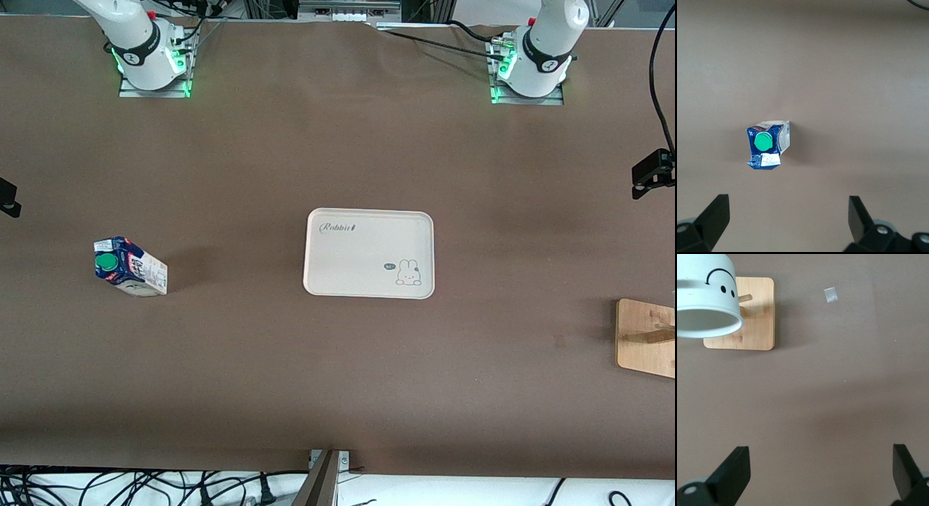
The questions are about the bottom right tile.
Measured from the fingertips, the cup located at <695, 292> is 8.4 inches away.
